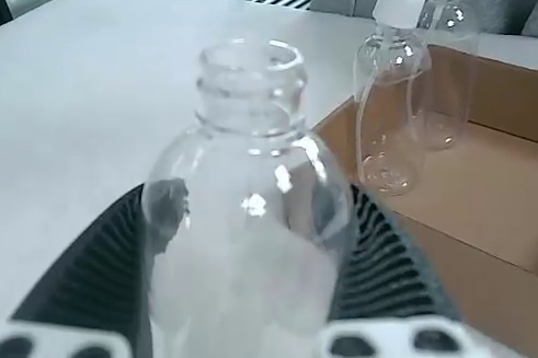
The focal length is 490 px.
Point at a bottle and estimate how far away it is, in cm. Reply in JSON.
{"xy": [248, 200], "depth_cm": 10.5}
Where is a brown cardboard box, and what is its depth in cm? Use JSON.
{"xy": [499, 211], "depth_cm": 28.2}
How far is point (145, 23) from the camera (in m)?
0.576
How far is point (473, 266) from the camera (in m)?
0.212
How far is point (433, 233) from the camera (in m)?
0.218
